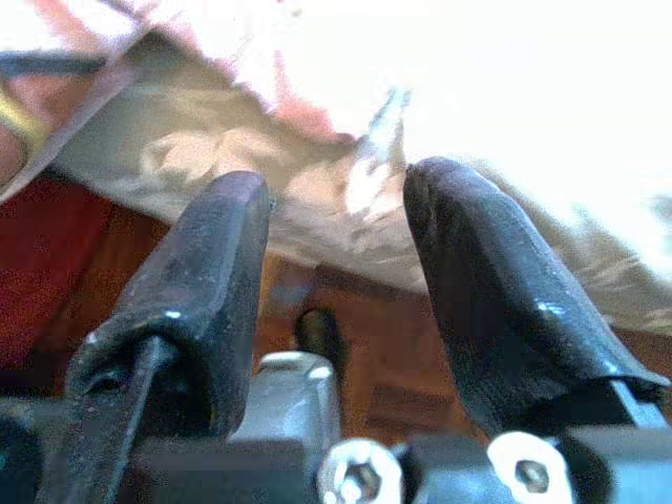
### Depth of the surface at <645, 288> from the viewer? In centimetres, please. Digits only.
29.0

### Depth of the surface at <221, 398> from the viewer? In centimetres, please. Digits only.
6.3

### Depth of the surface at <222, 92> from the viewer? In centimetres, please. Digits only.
24.9

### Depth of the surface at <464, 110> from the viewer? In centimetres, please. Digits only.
25.2

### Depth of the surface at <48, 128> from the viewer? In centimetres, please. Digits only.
22.2

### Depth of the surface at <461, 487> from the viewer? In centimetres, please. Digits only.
4.8

